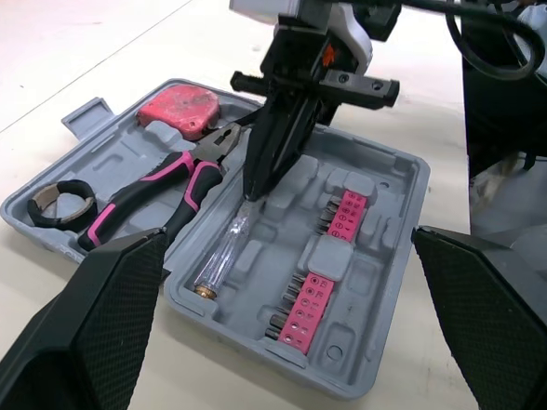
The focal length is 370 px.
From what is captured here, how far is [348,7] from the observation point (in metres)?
0.20

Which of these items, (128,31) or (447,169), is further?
(128,31)

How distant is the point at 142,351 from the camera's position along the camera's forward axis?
0.271ft

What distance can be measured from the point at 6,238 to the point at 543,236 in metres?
0.45

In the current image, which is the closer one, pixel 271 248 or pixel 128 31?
pixel 271 248

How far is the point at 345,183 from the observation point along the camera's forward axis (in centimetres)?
26.5

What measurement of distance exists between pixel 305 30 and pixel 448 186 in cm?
17.4

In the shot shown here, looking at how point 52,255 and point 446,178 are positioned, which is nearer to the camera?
point 52,255

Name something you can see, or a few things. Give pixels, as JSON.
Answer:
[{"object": "clear-handled screwdriver", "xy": [220, 257]}]

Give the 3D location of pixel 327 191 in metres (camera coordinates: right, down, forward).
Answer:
(0.039, -0.009, 0.266)

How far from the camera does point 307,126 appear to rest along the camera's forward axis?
22.7cm

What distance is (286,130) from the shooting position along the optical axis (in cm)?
22.0

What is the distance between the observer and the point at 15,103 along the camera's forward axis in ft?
1.15

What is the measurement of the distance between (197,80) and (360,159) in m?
0.20

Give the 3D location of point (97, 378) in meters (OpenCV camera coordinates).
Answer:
(-0.030, 0.030, 0.061)

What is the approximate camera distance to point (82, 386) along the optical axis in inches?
2.33

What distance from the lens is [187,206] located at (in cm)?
24.4

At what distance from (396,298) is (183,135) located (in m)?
0.20
